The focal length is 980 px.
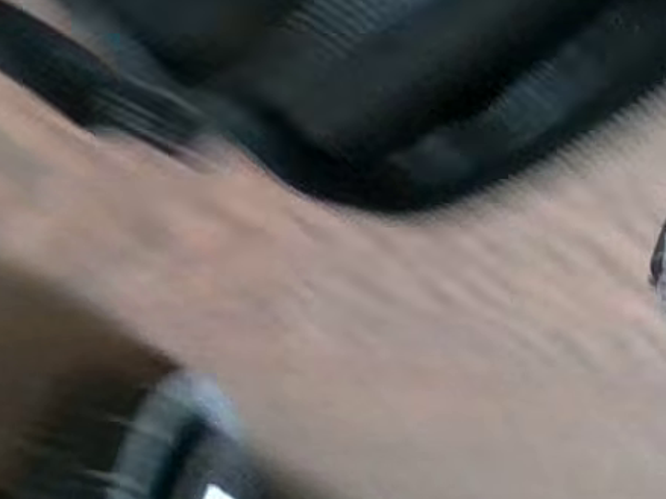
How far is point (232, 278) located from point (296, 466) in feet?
0.34

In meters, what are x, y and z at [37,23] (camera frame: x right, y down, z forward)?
(-0.109, -0.082, 0.350)

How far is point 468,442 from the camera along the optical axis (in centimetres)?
41.3

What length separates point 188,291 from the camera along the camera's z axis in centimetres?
41.1

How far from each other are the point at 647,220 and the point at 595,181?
2.2 cm

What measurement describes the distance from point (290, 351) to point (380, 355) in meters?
0.04

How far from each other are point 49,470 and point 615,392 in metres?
0.22

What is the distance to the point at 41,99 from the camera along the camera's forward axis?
36.9 cm

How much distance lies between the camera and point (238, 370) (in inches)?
16.82

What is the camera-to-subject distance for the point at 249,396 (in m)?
0.43

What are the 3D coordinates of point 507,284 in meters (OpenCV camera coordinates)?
(0.062, 0.014, 0.367)

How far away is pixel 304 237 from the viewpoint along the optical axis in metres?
0.38

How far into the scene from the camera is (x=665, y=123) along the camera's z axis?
0.32 m

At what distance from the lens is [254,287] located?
401 mm

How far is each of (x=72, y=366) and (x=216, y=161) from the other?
0.15 m

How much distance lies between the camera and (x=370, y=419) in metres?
0.42

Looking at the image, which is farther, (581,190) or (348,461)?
(348,461)

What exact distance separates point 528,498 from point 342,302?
119 mm

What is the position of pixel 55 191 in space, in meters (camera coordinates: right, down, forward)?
(-0.118, -0.024, 0.402)
